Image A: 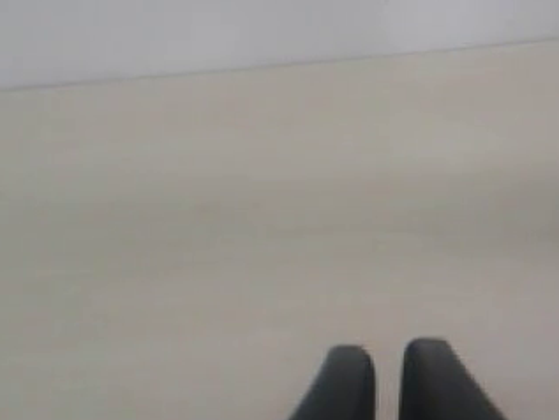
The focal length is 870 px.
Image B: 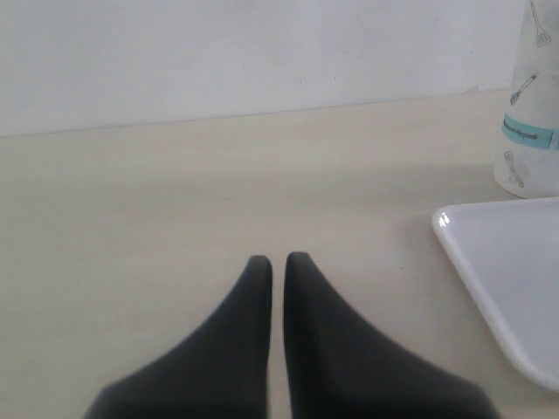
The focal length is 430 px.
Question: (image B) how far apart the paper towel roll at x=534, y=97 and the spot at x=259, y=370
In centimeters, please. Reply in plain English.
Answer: A straight line from the paper towel roll at x=534, y=97 to the spot at x=259, y=370 would be 42.0 cm long.

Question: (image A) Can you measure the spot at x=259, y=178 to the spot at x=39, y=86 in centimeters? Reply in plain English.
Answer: As the crow flies, the spot at x=259, y=178 to the spot at x=39, y=86 is 23.4 cm.

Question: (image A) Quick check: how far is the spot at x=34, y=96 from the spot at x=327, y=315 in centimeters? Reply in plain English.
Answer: The spot at x=34, y=96 and the spot at x=327, y=315 are 35.1 cm apart.

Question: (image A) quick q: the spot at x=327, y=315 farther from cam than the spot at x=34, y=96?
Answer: Nope.

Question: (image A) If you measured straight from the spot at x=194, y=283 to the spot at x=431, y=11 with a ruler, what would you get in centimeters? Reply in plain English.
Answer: The distance of the spot at x=194, y=283 from the spot at x=431, y=11 is about 30.6 cm.

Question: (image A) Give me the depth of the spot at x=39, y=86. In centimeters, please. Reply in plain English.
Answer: The estimated depth of the spot at x=39, y=86 from the camera is 66.9 cm.

